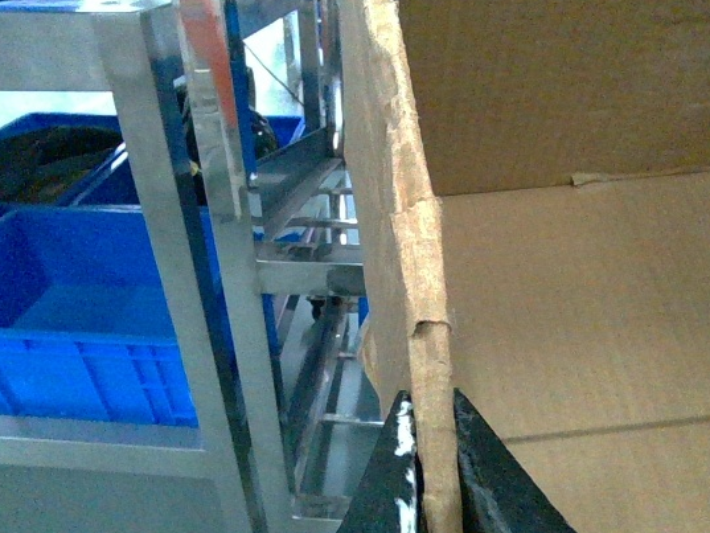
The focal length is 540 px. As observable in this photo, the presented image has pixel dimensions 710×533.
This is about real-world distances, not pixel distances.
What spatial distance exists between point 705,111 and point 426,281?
0.28 metres

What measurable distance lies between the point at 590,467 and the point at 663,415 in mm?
48

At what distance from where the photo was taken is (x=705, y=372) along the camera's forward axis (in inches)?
10.54

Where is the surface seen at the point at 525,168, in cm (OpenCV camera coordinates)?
(10.1, -5.8, 31.4)

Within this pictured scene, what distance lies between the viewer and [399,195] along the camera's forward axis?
0.310ft

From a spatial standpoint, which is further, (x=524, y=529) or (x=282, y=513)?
(x=282, y=513)

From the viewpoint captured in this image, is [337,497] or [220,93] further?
[337,497]

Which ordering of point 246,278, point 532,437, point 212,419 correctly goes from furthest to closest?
1. point 212,419
2. point 246,278
3. point 532,437

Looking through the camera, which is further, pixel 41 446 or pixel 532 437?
pixel 41 446

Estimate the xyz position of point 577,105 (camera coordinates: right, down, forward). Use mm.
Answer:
(113, -83, 271)

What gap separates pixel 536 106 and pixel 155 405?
639 millimetres

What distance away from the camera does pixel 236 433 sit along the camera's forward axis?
691mm

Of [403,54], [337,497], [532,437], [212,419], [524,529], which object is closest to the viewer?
[524,529]

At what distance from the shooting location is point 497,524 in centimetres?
6.6

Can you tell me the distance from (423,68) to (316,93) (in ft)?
3.26

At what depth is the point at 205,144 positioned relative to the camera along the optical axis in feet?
1.59

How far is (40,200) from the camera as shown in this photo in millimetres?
1035

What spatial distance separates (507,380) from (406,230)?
0.21m

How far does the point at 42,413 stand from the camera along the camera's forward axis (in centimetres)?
75.6

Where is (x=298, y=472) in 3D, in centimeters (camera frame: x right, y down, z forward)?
(-9.0, 32.8, 84.1)

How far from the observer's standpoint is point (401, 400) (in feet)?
0.29

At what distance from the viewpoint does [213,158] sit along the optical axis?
0.49m

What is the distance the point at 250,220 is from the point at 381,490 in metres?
0.46
